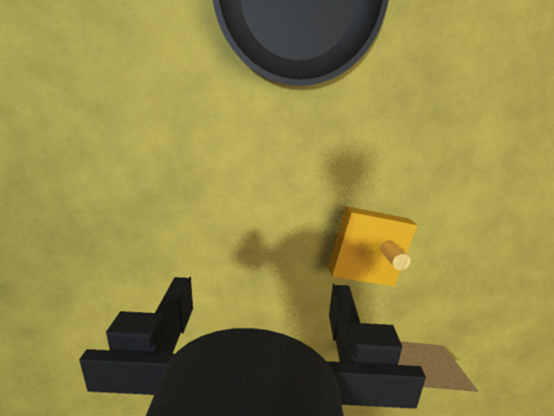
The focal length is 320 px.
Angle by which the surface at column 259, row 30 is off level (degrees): 0
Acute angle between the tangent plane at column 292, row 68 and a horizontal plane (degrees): 31
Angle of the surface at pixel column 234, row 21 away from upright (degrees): 56
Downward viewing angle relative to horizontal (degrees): 71
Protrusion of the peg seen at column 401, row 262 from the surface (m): 0.03
